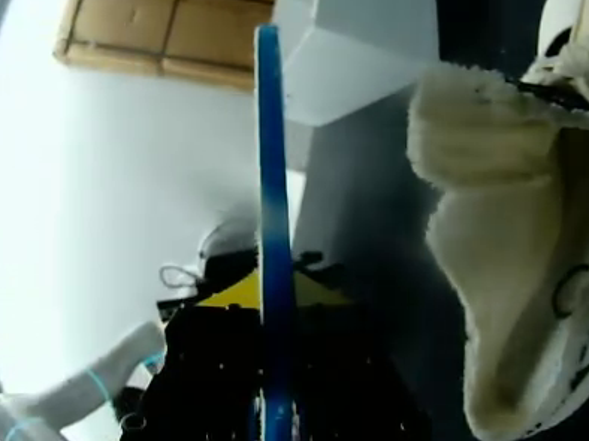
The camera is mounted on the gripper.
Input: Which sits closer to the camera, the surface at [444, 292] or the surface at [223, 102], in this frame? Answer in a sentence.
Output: That's the surface at [444, 292].
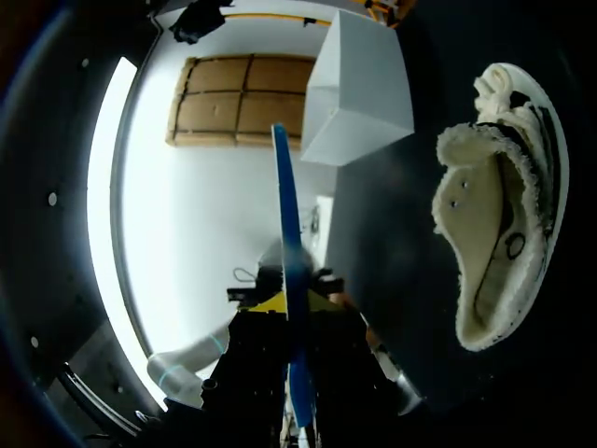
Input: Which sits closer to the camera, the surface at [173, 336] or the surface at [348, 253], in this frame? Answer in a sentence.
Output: That's the surface at [348, 253].
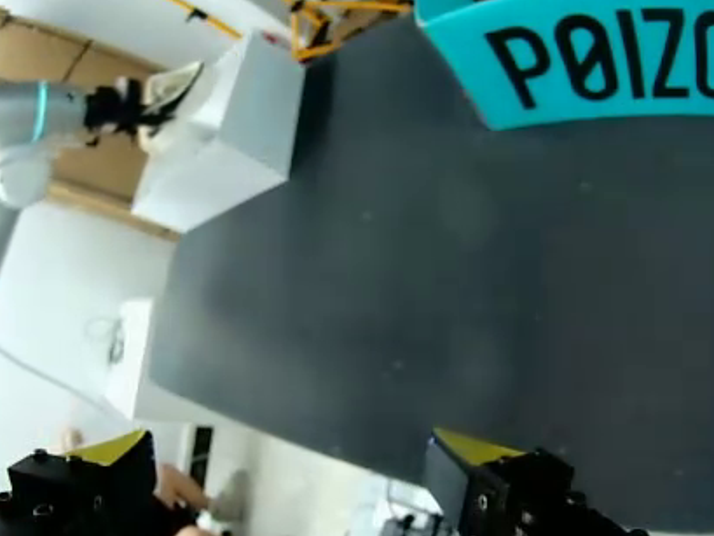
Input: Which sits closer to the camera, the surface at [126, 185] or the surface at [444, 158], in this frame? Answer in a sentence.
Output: That's the surface at [444, 158].
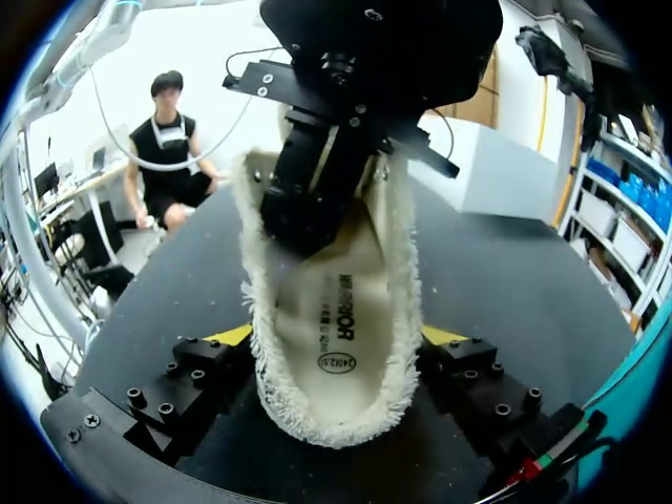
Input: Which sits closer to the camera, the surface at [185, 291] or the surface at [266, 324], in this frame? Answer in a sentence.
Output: That's the surface at [266, 324].
